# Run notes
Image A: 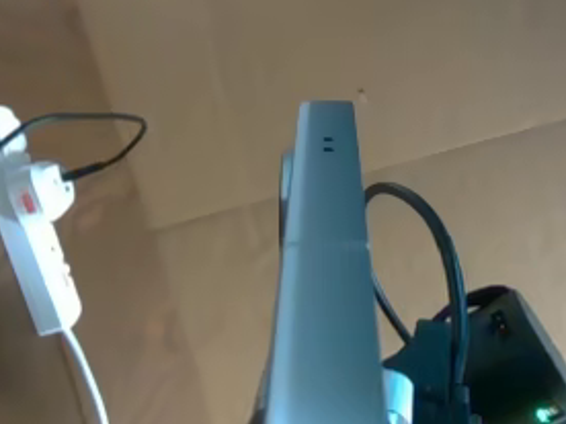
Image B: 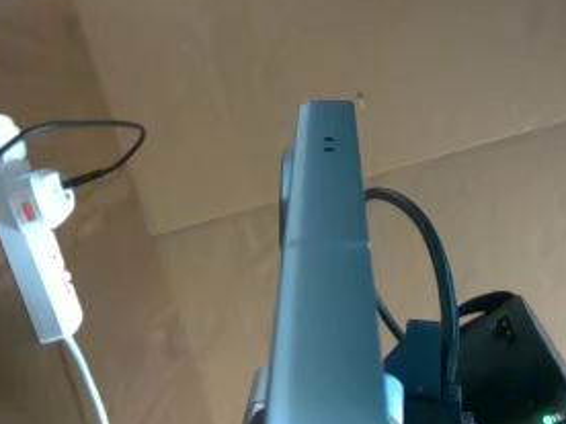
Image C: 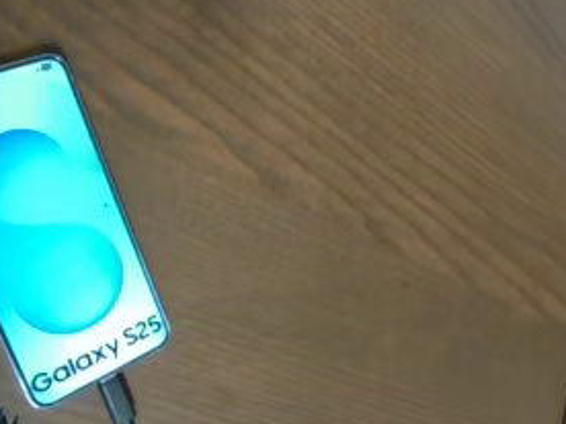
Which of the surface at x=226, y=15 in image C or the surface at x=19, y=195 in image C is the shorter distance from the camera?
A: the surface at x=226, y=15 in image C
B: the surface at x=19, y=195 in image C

B: the surface at x=19, y=195 in image C

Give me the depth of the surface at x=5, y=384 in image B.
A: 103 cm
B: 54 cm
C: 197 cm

B: 54 cm

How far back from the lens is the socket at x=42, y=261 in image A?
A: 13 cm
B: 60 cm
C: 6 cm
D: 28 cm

B: 60 cm

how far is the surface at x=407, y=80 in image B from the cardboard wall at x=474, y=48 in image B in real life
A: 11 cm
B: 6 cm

A: 11 cm

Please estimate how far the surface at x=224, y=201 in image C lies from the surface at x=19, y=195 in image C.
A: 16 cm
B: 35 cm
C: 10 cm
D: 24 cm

C: 10 cm

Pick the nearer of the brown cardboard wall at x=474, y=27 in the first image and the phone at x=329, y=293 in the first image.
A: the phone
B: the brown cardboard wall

A: the phone

